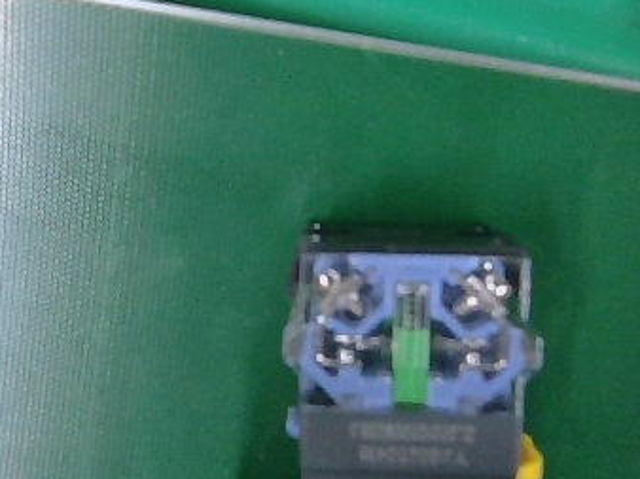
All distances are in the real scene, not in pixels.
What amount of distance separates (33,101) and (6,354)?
0.045 meters

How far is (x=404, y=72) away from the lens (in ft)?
0.483

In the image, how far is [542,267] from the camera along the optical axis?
0.501 ft

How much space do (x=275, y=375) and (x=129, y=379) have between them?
0.086ft

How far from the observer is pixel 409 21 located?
18.9 centimetres

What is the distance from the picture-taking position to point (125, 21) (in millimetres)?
145

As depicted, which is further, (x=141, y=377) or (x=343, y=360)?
(x=141, y=377)

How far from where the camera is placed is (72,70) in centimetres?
14.6

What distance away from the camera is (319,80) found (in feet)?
0.483

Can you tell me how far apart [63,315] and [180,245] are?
25 mm

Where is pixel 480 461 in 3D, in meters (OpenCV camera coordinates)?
(0.024, 0.033, 0.132)

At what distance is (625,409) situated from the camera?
0.517 ft

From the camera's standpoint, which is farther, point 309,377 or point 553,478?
point 553,478

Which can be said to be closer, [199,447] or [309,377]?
[309,377]

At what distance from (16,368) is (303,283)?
0.187 ft

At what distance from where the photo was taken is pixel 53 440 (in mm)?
157

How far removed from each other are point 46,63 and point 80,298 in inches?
1.59

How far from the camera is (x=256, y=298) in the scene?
0.503ft

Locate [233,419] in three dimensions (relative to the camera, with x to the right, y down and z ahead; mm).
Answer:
(-15, 32, 157)

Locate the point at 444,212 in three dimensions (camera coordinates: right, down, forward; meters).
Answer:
(0.021, -0.004, 0.151)

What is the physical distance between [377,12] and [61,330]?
3.68 inches
